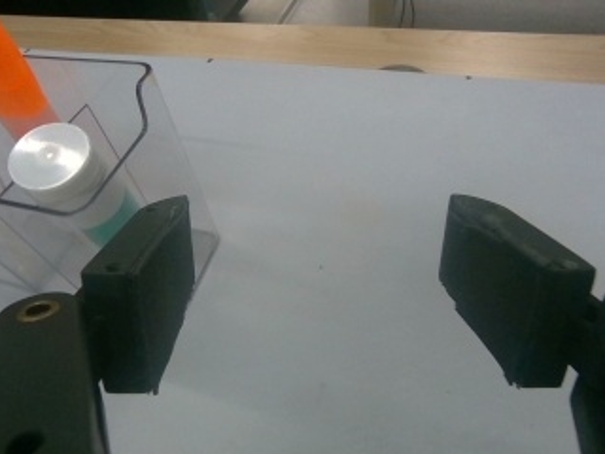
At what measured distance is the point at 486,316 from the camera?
0.285 ft

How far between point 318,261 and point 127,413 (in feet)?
0.359

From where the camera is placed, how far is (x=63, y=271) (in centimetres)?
17.5

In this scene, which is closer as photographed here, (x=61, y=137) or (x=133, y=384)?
(x=133, y=384)

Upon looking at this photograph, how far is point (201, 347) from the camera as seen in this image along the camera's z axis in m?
0.187

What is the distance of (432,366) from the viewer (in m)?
0.173

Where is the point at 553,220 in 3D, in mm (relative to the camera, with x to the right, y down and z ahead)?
(127, -3, 213)

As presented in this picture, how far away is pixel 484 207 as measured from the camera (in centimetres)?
9.4

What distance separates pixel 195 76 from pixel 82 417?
31.8 centimetres

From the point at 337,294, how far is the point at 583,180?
15.0 cm

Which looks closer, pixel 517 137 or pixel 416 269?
pixel 416 269

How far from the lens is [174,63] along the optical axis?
34.0 centimetres

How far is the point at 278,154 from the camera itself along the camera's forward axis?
261mm

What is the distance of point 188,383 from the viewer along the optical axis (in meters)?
0.177

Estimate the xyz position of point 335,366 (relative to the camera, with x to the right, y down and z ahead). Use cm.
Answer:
(1.4, 6.0, 17.7)

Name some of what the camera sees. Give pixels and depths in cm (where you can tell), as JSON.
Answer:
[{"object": "white-capped bottle", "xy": [57, 165], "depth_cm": 12.5}, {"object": "organizer", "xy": [138, 104]}]

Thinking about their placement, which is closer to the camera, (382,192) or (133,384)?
(133,384)

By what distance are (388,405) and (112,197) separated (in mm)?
131
